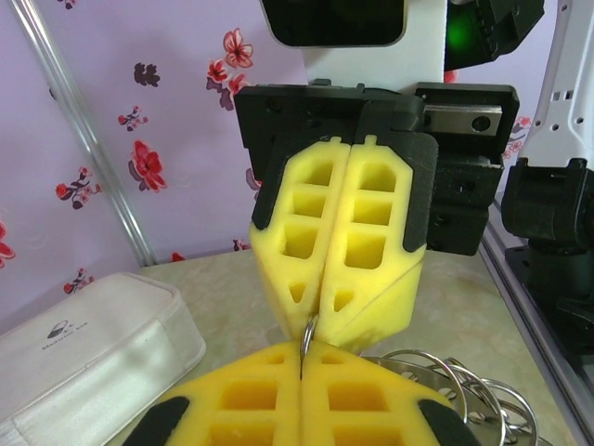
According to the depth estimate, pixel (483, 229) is 146 millimetres from the camera.
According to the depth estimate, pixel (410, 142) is 113 millimetres from the camera.
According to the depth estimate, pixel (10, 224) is 620 millimetres from the camera.
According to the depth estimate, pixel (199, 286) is 683 millimetres from the camera.
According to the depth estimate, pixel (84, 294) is 542 millimetres from the camera.
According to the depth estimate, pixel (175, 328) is 445 millimetres from the camera.
